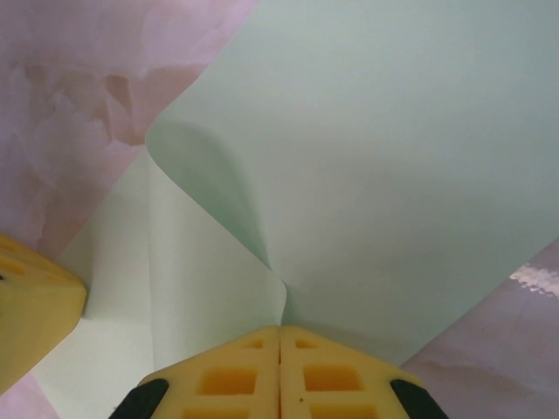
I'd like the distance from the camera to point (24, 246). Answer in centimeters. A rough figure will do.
Approximately 12 centimeters.
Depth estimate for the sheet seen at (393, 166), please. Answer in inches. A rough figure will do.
It's 3 inches away.
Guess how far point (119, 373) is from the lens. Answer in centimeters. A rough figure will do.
I'd say 11 centimeters.
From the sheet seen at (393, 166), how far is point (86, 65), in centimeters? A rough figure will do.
It comes to 10 centimeters.
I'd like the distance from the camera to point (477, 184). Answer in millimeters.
Close to 80 millimeters.
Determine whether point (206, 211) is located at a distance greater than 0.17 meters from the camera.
no
